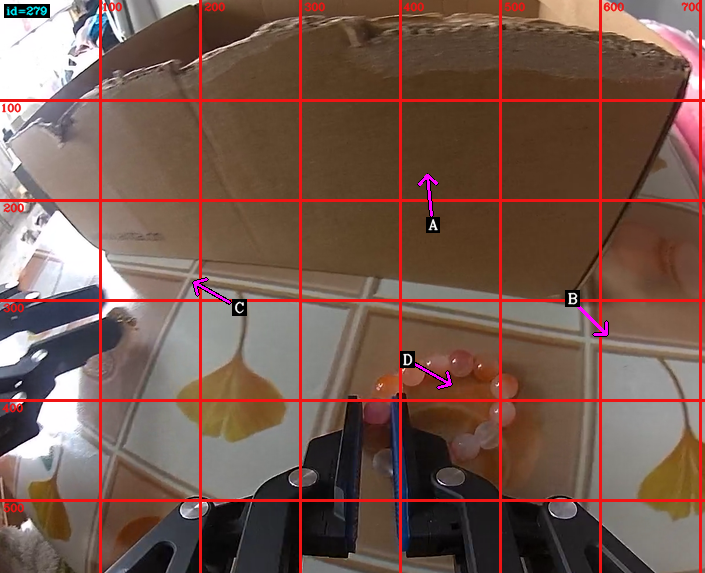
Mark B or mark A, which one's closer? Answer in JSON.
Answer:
{"estimate": "mark A"}
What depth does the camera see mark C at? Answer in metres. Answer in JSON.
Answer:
{"estimate_m": 0.181}
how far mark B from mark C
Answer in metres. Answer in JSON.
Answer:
{"estimate_m": 0.204}
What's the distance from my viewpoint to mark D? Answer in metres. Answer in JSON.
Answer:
{"estimate_m": 0.126}
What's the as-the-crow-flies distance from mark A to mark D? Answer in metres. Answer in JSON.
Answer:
{"estimate_m": 0.075}
